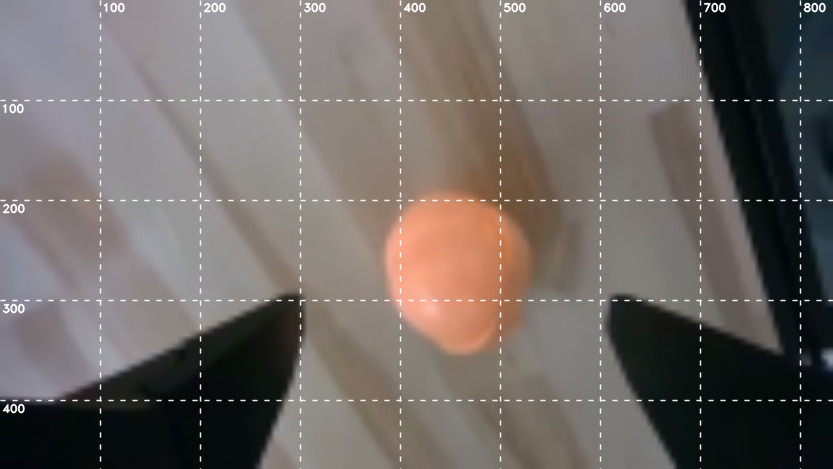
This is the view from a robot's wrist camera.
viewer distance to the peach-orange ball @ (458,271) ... 14 cm
